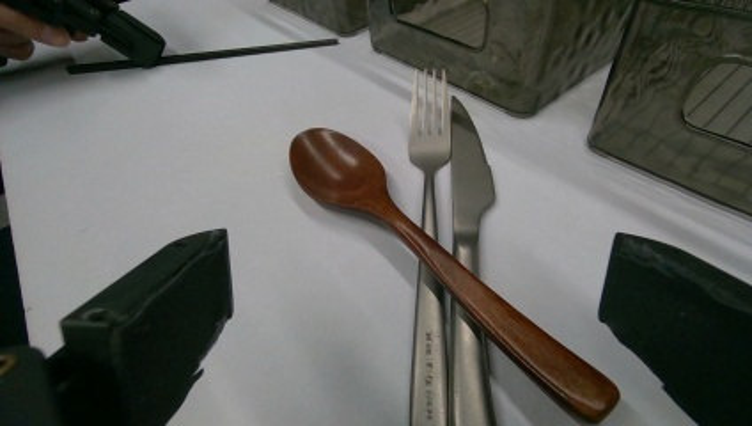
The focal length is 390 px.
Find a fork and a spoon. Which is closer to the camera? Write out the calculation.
Fork: pixel (430, 148), depth ≈ 21.5 cm
Spoon: pixel (337, 171), depth ≈ 18.7 cm
Compare the depths: 18.7 < 21.5
Closer: spoon
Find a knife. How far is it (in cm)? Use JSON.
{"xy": [470, 403], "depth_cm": 12.5}
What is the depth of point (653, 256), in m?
0.08
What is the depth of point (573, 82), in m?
0.24
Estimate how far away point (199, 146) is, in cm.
24.7
